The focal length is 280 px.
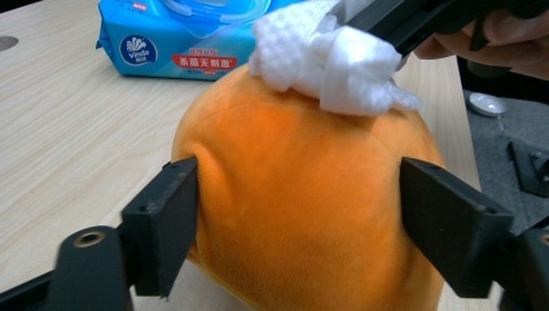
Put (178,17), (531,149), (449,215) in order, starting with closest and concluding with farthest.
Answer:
(449,215)
(178,17)
(531,149)

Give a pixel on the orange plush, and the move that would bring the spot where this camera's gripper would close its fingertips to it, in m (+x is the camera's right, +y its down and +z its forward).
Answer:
(304, 195), offset (-0.002, 0.004, -0.036)

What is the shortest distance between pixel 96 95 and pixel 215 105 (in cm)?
22.9

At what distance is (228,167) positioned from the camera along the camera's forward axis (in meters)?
0.08

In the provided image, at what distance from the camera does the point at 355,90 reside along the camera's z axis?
7.5 centimetres

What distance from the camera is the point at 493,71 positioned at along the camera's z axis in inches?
6.63

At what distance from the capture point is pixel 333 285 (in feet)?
0.25

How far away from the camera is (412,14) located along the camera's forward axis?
8.4 centimetres

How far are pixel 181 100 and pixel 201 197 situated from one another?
19.4 cm

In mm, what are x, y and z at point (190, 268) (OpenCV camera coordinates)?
(-44, 62, 151)

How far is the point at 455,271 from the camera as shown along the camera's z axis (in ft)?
0.22

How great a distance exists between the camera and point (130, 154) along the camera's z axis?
0.685 ft

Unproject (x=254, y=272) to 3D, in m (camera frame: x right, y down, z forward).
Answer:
(-0.005, 0.034, 0.081)

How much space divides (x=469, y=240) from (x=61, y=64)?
14.82 inches

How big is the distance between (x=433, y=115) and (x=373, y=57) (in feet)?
0.74

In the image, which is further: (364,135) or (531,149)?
(531,149)

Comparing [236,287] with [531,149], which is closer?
[236,287]

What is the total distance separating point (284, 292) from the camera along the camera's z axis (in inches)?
3.09
